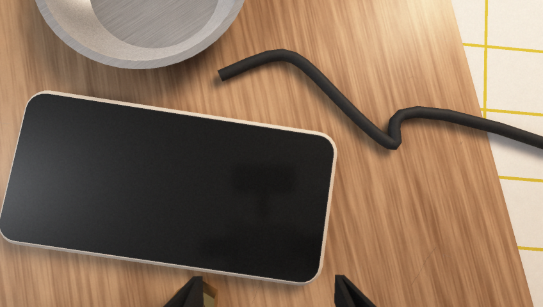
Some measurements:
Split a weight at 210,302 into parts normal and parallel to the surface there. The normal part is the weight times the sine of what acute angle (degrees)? roughly 89 degrees
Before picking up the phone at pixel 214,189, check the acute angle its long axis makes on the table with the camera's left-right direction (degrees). roughly 9 degrees
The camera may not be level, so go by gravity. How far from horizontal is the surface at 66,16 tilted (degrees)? roughly 51 degrees
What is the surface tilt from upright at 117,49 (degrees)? roughly 44 degrees
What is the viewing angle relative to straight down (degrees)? roughly 5 degrees
